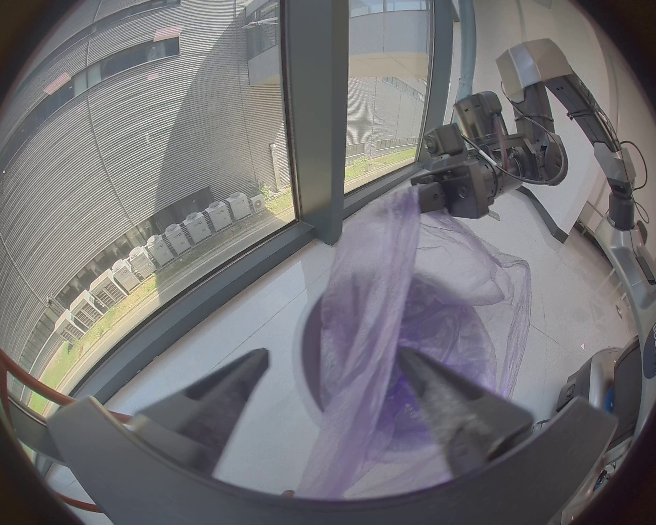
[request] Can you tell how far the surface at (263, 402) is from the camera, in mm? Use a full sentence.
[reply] From the lens, the surface at (263, 402) is about 292 mm away.
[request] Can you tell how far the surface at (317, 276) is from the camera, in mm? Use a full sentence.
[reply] From the lens, the surface at (317, 276) is about 537 mm away.
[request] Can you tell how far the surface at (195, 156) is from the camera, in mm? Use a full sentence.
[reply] From the lens, the surface at (195, 156) is about 314 mm away.
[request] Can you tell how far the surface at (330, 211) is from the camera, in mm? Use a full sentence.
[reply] From the lens, the surface at (330, 211) is about 522 mm away.
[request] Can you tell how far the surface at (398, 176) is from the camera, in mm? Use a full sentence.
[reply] From the lens, the surface at (398, 176) is about 1063 mm away.
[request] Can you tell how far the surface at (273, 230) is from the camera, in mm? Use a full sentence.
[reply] From the lens, the surface at (273, 230) is about 598 mm away.
